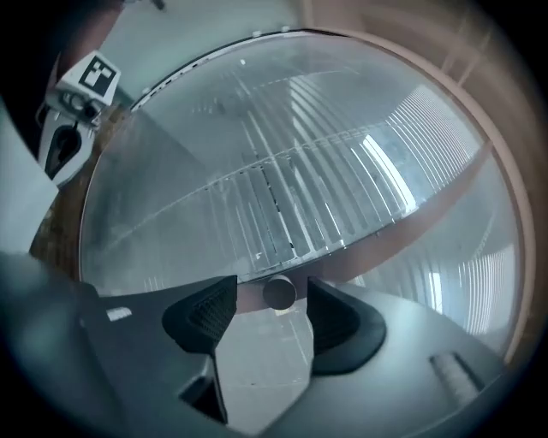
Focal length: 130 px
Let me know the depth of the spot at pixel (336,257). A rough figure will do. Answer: Approximately 12 centimeters
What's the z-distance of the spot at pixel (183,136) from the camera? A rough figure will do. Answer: Approximately 24 centimeters
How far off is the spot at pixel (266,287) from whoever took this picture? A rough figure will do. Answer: Approximately 11 centimeters
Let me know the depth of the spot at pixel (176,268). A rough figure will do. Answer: Approximately 16 centimeters
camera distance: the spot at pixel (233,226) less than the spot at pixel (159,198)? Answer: Yes
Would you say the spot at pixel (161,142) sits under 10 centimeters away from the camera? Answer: No
